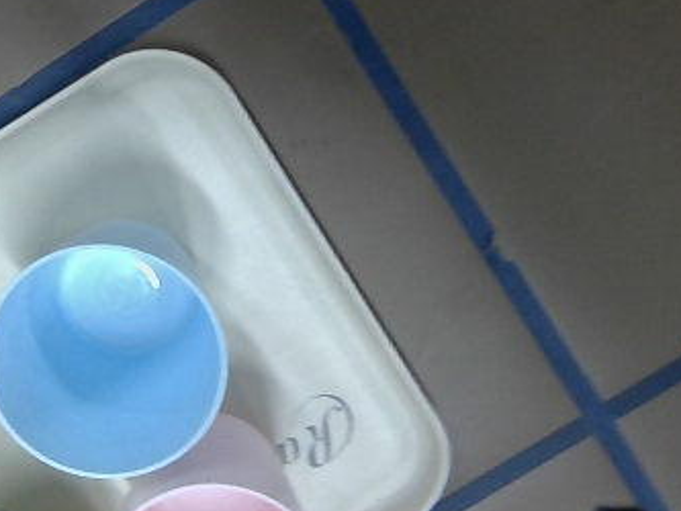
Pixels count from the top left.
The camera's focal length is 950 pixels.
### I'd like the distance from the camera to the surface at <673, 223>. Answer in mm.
401 millimetres

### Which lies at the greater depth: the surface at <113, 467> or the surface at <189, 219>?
the surface at <189, 219>

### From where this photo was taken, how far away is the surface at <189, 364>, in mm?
340 millimetres

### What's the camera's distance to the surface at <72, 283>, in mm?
363 millimetres

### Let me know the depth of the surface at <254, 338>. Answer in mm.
386 millimetres

